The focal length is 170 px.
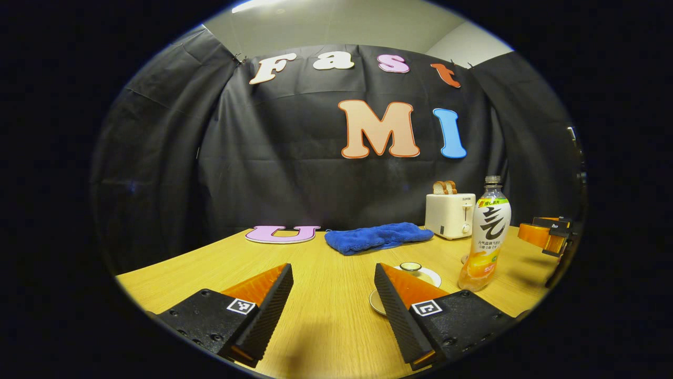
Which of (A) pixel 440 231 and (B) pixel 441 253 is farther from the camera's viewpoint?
(A) pixel 440 231

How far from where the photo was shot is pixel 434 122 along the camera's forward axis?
2.216 ft

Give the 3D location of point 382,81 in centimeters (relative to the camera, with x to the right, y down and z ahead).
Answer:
(25.0, -66.7, 69.7)

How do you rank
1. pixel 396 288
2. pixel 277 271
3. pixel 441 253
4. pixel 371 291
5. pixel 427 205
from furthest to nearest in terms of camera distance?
pixel 427 205
pixel 441 253
pixel 371 291
pixel 277 271
pixel 396 288

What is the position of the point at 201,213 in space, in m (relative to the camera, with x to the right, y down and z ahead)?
(-0.643, 0.121, 0.614)

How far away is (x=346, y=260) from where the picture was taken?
373 mm

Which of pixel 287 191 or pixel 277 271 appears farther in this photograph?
pixel 287 191

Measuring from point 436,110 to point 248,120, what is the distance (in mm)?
954

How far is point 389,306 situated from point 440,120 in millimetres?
904

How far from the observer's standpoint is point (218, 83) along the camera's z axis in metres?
0.575

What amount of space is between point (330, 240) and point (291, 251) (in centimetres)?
12.4

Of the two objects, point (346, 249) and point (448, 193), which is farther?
point (448, 193)

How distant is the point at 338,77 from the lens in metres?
0.702

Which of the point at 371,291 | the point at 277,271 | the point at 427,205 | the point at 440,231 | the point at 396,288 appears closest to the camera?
the point at 396,288

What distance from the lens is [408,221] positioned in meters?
0.700

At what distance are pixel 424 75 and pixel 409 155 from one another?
653 millimetres

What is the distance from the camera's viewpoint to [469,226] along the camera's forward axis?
395 mm

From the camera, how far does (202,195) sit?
2.029 feet

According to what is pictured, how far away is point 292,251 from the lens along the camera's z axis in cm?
42.6

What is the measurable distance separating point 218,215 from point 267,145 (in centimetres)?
43.9

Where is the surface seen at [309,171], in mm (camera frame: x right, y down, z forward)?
(-114, -97, 717)

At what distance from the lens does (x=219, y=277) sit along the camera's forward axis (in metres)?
0.218

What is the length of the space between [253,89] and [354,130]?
651 mm
